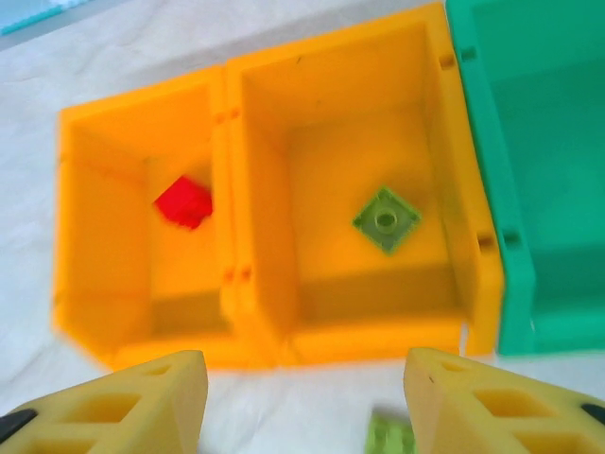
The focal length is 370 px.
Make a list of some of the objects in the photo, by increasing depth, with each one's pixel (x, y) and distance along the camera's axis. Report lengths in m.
- green toy brick: [387, 219], 0.232 m
- green plastic bin: [532, 72], 0.234 m
- red toy brick: [186, 202], 0.256 m
- orange plastic bin: [319, 125], 0.268 m
- orange plastic bin: [132, 286], 0.270 m

